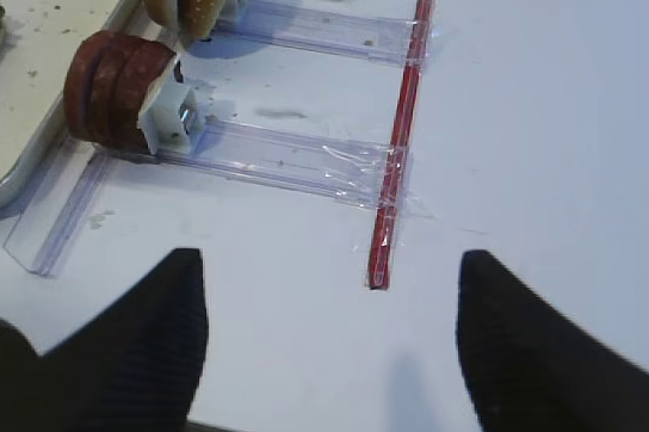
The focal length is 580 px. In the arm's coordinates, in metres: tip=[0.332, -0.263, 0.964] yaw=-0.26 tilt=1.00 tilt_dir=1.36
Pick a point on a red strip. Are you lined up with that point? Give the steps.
Red strip: at (378, 278)
Where the gripper would land if it went straight down: (353, 430)
Gap right in the picture ~ 0.014 m
Gap up in the picture ~ 0.069 m
Picture right, in the arm's axes = (cos(yaw), sin(yaw)) = (cos(-0.26), sin(-0.26)) = (0.966, -0.257)
Picture up, in the arm's axes = (-sin(yaw), cos(yaw)) = (0.257, 0.966)
Move = gap right * picture right + gap up * picture up = 0.014 * (0.966, -0.257) + 0.069 * (0.257, 0.966) = (0.031, 0.063) m
Goal = tip + move = (0.332, -0.263) + (0.031, 0.063) = (0.363, -0.200) m
Distance to move = sqrt(0.031**2 + 0.063**2) = 0.070 m
Lined up (within 0.02 m)? 0.070 >= 0.02, so no
